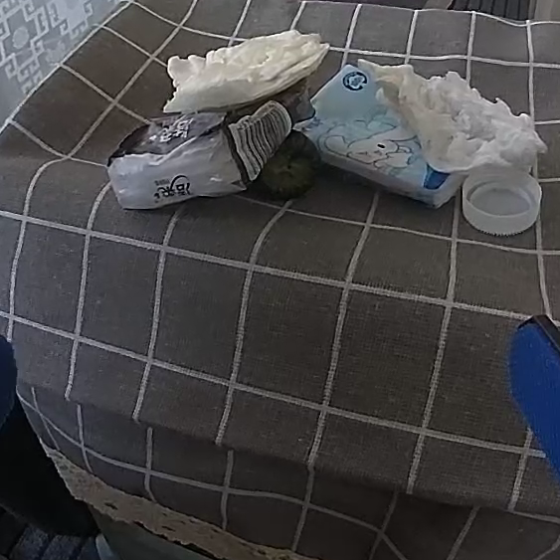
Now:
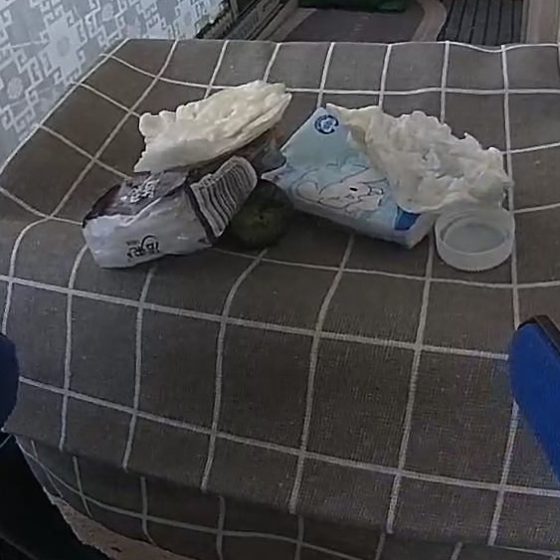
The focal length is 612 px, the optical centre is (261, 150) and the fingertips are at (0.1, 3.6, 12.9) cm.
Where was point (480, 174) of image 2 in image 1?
[513, 137]
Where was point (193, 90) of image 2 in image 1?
[217, 40]
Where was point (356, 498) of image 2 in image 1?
[377, 457]
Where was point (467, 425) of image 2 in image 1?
[495, 385]
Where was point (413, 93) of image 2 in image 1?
[439, 58]
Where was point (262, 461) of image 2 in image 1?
[281, 415]
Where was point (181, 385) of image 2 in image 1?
[201, 333]
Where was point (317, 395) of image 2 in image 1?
[343, 349]
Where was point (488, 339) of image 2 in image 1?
[518, 301]
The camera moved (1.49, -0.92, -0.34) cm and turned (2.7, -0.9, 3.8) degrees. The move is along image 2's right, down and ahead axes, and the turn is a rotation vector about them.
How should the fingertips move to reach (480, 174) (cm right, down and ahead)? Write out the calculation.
Same point in image 1: (513, 137)
Lens distortion: too large to triangulate
Depth by eye ≈ 20.1 cm
Right of the camera ≈ 7.5 cm
Down from the camera ≈ 0.8 cm
From the fingertips = (right, down, depth) - fingertips = (7.5, 0.8, 20.1) - (0.1, 3.6, 12.9) = (7.4, -2.8, 7.2) cm
Between the fingers? no
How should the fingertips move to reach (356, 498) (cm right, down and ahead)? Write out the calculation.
Same point in image 1: (377, 457)
Lens distortion: noticeable, but triangulation still works here
Without the rotation = (377, 457) rotated by (-2.7, 0.9, -3.8) degrees = (412, 486)
Shift in x = 412 - 356 = 56 px
Pixels from centre = 412 - 261 = 151 px
Depth = (focal length * move right - pixels from centre * move ahead) / shift = (612 * 1.49 - 151 * (-0.34)) / 56 = (911.88 - (-51.34)) / 56 = 963.22 / 56 = 17.2 cm
Right of the camera ≈ 3.1 cm
Down from the camera ≈ 11.2 cm
From the fingertips = (right, down, depth) - fingertips = (3.1, 11.2, 17.2) - (0.1, 3.6, 12.9) = (3.0, 7.6, 4.3) cm
Between the fingers? no
